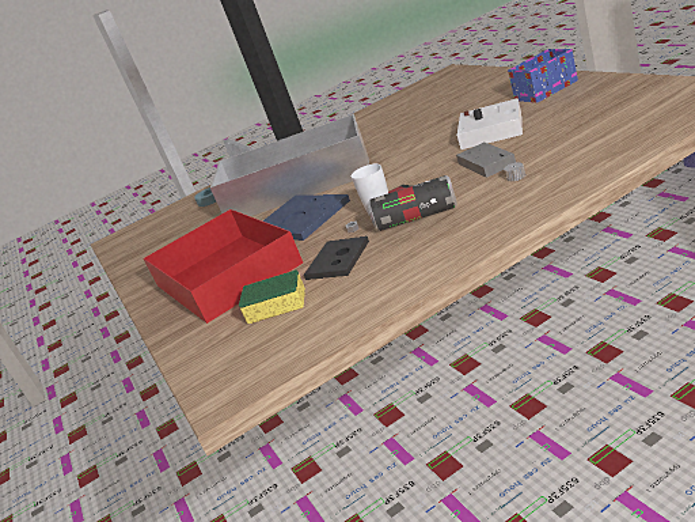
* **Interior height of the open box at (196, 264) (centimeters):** 6 cm
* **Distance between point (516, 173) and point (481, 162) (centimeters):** 9 cm
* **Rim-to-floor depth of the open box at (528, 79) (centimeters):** 6 cm
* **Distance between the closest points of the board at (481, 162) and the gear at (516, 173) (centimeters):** 3 cm
